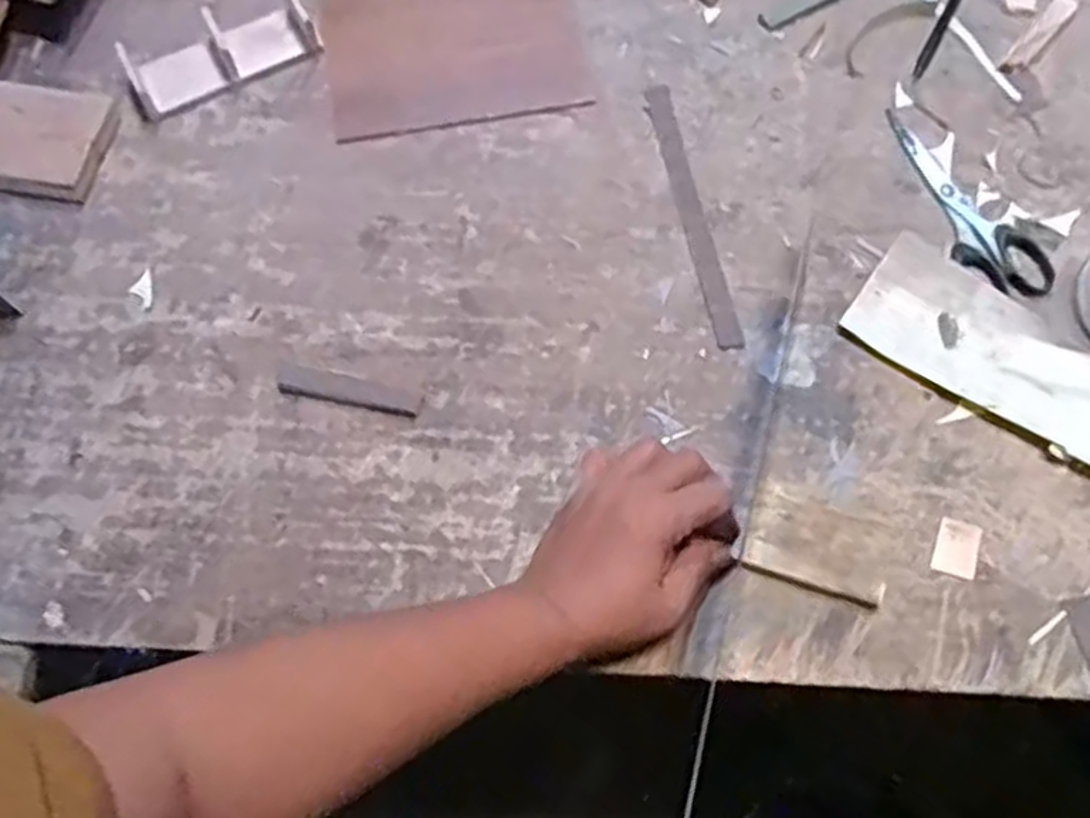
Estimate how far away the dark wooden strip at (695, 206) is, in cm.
59.9
